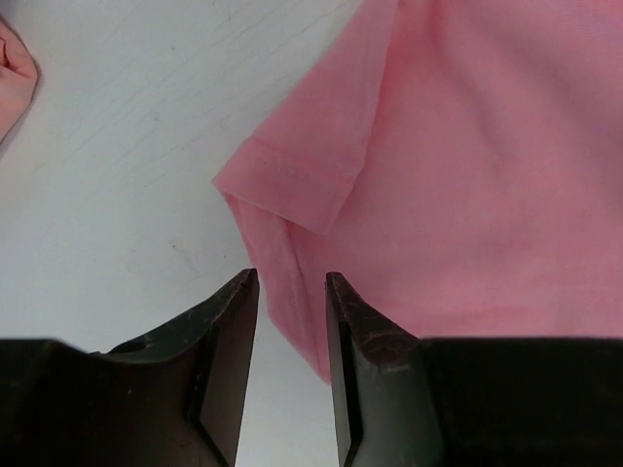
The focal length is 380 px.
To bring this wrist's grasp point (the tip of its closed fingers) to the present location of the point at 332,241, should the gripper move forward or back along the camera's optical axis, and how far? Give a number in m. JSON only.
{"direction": "forward", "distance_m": 0.022}

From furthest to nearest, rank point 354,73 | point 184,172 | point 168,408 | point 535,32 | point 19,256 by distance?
point 19,256 > point 184,172 > point 354,73 > point 535,32 > point 168,408

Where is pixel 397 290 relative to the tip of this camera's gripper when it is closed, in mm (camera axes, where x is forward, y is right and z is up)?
(22, 47, -7)

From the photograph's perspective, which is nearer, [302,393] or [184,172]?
[184,172]

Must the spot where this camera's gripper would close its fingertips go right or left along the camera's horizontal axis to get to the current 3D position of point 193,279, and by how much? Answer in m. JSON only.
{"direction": "left", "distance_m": 0.057}

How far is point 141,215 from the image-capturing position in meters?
0.206

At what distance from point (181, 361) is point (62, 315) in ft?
0.870

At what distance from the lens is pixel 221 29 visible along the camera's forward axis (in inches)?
5.76

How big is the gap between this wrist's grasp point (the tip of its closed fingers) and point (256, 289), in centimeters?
2.2

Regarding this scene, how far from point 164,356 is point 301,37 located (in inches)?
4.70

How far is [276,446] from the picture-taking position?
0.260 metres

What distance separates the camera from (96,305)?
0.850 ft

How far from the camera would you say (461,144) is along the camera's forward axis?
0.135 meters

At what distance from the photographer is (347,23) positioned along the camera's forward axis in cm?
13.1

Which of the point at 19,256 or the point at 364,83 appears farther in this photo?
the point at 19,256

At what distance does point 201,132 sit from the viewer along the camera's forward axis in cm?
17.0

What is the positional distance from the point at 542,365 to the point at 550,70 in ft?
0.388

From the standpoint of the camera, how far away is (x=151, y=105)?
0.173 meters

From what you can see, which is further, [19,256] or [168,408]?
[19,256]

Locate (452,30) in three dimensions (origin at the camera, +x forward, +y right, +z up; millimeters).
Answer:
(121, 47, 66)

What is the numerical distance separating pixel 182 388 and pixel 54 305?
0.265 meters

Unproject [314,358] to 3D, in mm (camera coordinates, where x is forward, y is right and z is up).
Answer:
(180, 5, -57)

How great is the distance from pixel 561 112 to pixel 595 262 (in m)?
0.056

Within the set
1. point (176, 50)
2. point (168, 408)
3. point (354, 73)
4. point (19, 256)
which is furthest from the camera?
point (19, 256)

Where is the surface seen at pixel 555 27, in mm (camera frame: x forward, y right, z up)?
(112, 74, 62)

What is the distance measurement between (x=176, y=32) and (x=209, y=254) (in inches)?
4.08

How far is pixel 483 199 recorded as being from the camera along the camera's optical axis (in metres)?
0.141
